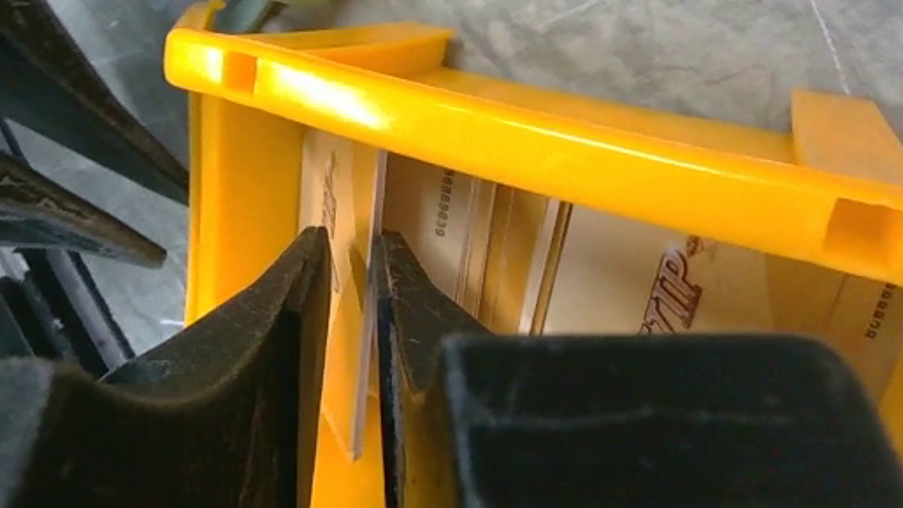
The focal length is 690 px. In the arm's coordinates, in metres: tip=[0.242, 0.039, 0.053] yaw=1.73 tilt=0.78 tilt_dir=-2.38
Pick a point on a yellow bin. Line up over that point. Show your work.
Yellow bin: pixel (830, 194)
Where the gripper would land: (416, 203)
Gap right in the picture ≈ 0.080 m
Gap up in the picture ≈ 0.032 m
Picture right, in the arm's axes = (cos(yaw), sin(yaw)) = (cos(1.73), sin(1.73)) = (-0.159, 0.987)
Picture up, in the arm's axes = (-sin(yaw), cos(yaw)) = (-0.987, -0.159)
Move = gap right × picture right + gap up × picture up = 0.080 × (-0.159, 0.987) + 0.032 × (-0.987, -0.159) = (-0.044, 0.074) m
New position = tip + move = (0.242, 0.039) + (-0.044, 0.074) = (0.198, 0.113) m
Length of the move = √((-0.044)² + 0.074²) = 0.086 m
Lined up to begin with (within 0.02 m)? 0.086 ≥ 0.02, so no
